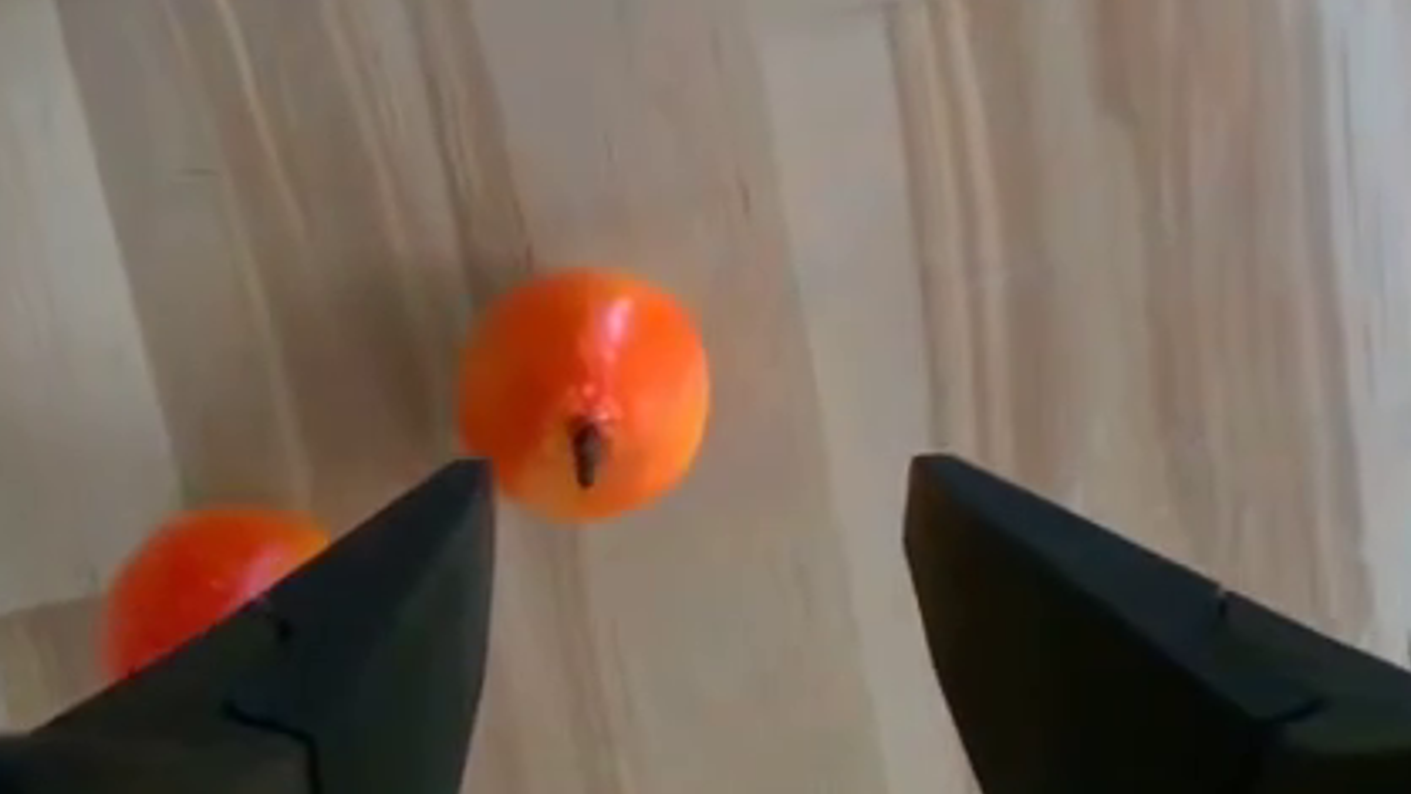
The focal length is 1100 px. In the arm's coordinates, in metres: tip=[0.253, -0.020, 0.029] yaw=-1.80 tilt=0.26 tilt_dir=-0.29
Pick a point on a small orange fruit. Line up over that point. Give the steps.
Small orange fruit: at (582, 373)
Where the gripper would land: (696, 434)
Error right in the image ≈ -0.014 m
Error up in the image ≈ 0.008 m
Image right, in the arm's axes = (cos(yaw), sin(yaw)) = (cos(-1.80), sin(-1.80)) = (-0.227, -0.974)
Image up, in the arm's axes = (-sin(yaw), cos(yaw)) = (0.974, -0.227)
Move = error right × image right + error up × image up = -0.014 × (-0.227, -0.974) + 0.008 × (0.974, -0.227) = (0.011, 0.012) m
Goal = tip + move = (0.253, -0.020) + (0.011, 0.012) = (0.264, -0.008) m
Length of the move = √(0.011² + 0.012²) = 0.016 m
Already lined up (within 0.02 m)? 0.016 < 0.02, so yes
